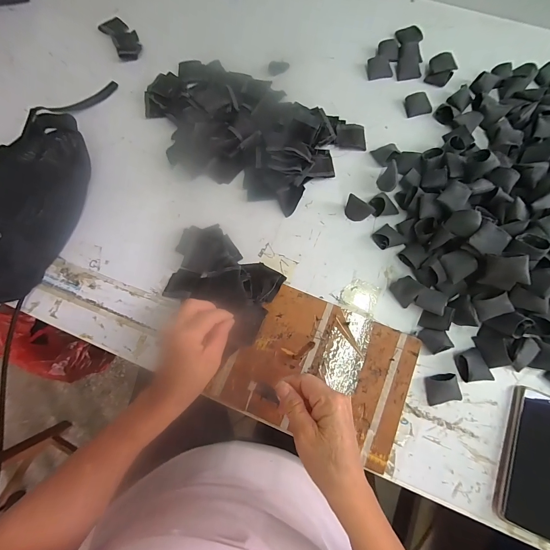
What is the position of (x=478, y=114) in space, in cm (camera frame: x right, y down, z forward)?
(34.0, -26.9, 48.2)

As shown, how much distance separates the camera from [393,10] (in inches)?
23.27

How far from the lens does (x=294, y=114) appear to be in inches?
18.64

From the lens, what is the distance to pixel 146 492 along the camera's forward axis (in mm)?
327

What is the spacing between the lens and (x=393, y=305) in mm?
428

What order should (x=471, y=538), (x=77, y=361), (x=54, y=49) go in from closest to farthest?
(x=54, y=49), (x=471, y=538), (x=77, y=361)

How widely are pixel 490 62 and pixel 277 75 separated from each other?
40.1cm

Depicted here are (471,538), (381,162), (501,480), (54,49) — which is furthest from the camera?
(471,538)

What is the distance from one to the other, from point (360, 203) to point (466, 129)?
226 millimetres

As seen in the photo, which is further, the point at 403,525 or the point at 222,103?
the point at 403,525

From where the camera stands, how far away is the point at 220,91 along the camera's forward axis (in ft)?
1.664

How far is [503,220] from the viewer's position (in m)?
0.393

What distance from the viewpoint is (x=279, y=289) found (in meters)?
0.420

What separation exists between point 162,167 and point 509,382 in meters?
0.625

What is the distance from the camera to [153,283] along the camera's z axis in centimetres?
44.1

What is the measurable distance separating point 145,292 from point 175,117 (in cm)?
31.4

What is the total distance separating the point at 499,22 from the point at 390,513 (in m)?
1.412

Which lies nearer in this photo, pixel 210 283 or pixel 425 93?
pixel 210 283

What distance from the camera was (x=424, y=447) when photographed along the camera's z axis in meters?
0.374

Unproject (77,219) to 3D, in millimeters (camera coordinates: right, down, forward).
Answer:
(-320, -89, 467)

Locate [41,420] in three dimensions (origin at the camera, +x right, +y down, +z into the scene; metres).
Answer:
(-0.916, 0.569, 1.128)

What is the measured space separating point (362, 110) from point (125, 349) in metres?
0.560

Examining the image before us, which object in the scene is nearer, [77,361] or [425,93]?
[425,93]
